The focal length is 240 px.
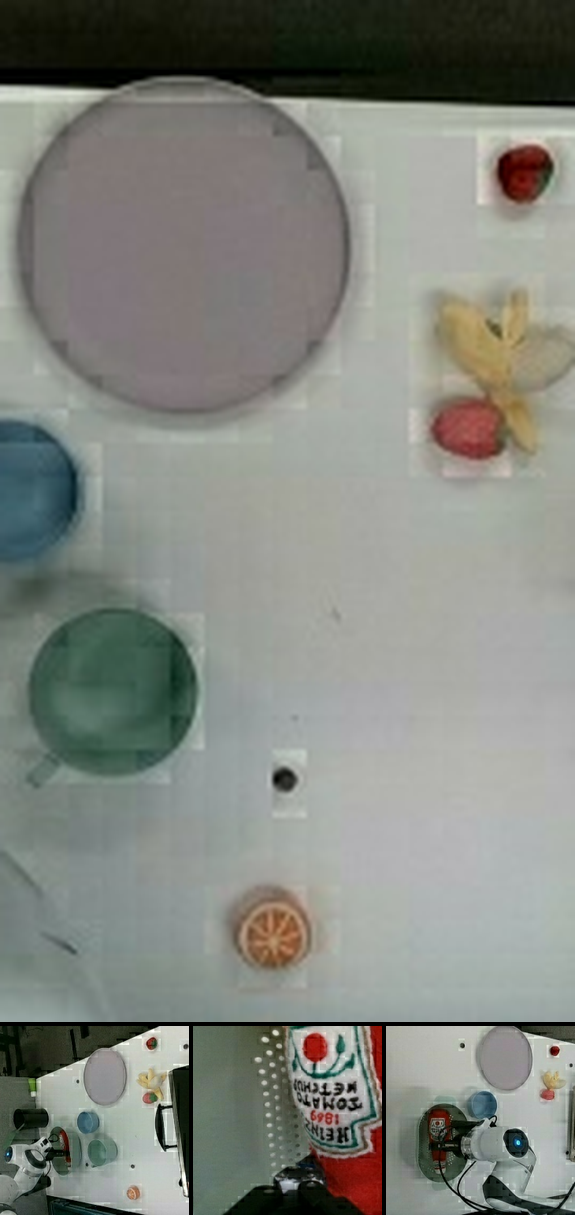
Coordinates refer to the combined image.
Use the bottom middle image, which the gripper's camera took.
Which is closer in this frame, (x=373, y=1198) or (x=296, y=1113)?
(x=373, y=1198)

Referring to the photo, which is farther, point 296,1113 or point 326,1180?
point 296,1113

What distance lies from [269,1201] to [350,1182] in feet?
0.182

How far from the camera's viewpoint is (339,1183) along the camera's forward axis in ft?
0.446

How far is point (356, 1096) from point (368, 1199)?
0.063 metres

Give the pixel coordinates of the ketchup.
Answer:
(381,1124)

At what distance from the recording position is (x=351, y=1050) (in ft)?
0.339

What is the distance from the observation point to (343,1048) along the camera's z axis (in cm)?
10.4

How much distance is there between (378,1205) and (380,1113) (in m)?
0.057

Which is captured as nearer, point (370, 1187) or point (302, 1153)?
point (370, 1187)

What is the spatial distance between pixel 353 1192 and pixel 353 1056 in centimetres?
7.6

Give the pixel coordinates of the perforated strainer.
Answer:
[267,1105]

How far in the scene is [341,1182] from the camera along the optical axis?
135 millimetres

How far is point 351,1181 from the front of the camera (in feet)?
0.438

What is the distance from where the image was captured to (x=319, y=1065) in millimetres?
110

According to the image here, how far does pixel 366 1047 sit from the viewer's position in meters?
0.102

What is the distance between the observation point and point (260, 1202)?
0.097 m

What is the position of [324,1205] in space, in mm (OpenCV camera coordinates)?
(13, 30, 85)

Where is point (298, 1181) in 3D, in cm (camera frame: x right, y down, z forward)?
(0.5, 3.0, 11.9)
